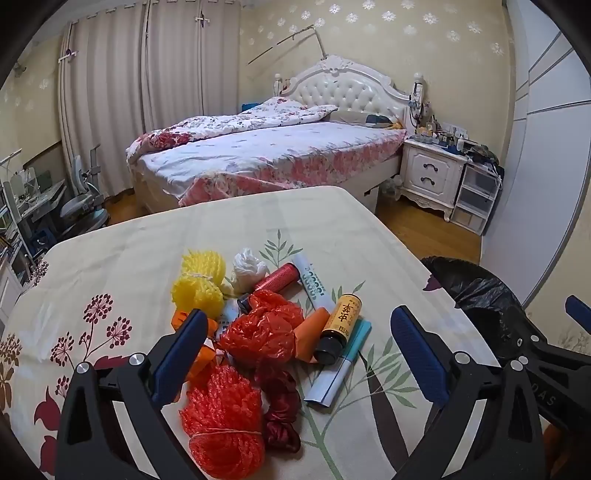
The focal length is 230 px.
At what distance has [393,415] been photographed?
131 mm

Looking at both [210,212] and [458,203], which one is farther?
[458,203]

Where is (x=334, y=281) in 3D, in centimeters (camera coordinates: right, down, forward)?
(4.1, 3.8, 25.6)

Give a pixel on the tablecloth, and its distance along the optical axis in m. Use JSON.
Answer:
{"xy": [122, 266], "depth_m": 0.272}

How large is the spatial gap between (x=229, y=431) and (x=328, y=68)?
2.769 meters

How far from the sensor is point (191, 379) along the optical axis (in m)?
0.122

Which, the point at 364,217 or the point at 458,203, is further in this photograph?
the point at 458,203

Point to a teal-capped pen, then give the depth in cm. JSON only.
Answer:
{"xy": [345, 362], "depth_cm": 16.6}

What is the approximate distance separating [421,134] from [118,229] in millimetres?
2141

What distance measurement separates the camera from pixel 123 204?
2.010m

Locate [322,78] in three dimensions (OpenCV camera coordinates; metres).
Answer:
(0.266, -1.900, 2.011)

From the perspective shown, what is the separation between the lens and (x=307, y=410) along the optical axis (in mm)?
142

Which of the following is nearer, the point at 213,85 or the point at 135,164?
the point at 135,164

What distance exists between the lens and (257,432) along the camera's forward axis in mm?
104

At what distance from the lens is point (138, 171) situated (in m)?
1.250

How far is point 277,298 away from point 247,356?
0.060 meters

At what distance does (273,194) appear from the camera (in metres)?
0.447

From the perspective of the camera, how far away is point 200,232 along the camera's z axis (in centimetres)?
34.2

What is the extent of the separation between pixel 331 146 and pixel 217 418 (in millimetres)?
1069
